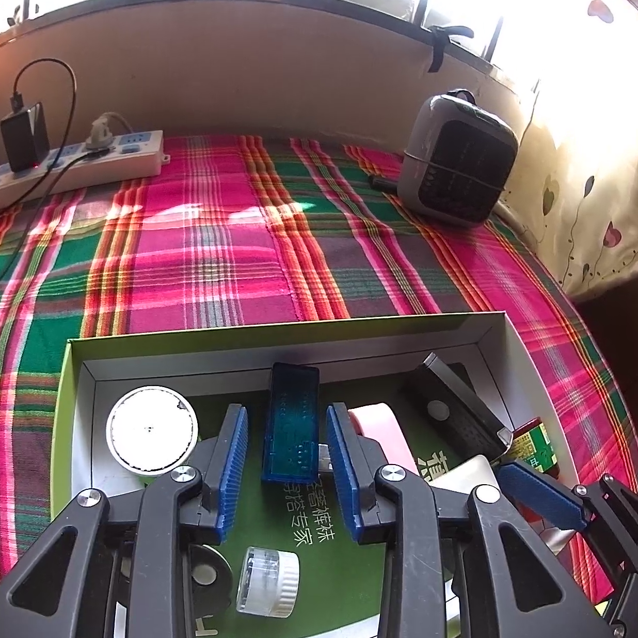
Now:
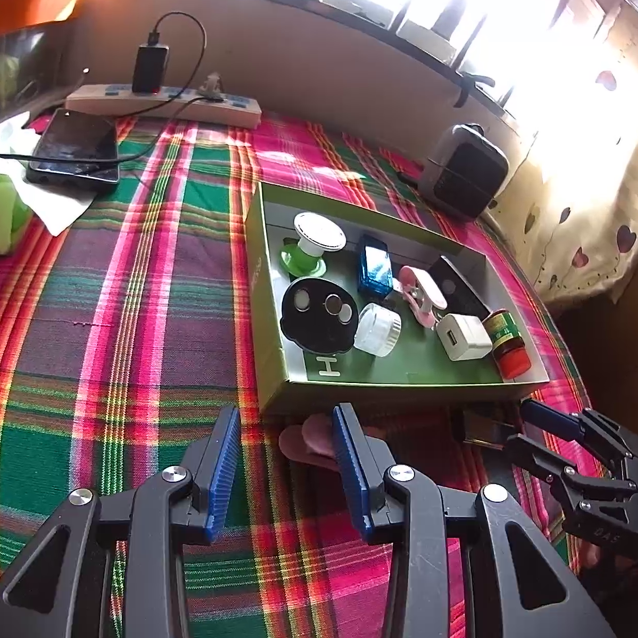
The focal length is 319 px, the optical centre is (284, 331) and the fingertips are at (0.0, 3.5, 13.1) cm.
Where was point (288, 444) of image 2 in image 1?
out of view
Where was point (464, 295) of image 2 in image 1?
[463, 420]
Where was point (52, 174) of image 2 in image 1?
out of view
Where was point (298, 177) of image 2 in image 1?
[191, 253]
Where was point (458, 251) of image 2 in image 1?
[458, 323]
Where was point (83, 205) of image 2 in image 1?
out of view
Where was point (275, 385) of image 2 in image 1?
out of view
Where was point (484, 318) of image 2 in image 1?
[499, 456]
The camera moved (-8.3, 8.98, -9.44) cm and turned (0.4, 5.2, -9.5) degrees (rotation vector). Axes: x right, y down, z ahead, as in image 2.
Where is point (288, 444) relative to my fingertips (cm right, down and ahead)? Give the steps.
In image 1: out of view, so can't triangulate
Estimated depth ≈ 13.2 cm
Right of the camera ≈ 0.2 cm
Down from the camera ≈ 4.9 cm
From the fingertips = (right, down, depth) - fingertips = (0.2, 4.9, 13.2) - (0.0, 3.5, 13.1) = (0.2, 1.4, 0.1) cm
Between the fingers? maybe
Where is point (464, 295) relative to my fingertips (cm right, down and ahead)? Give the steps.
In image 1: (463, 420)
Lens distortion: too large to triangulate
Estimated depth ≈ 23.6 cm
Right of the camera ≈ 15.1 cm
Down from the camera ≈ -3.0 cm
From the fingertips = (right, down, depth) - fingertips = (15.1, -3.0, 23.6) - (0.0, 3.5, 13.1) = (15.1, -6.5, 10.5) cm
Between the fingers? no
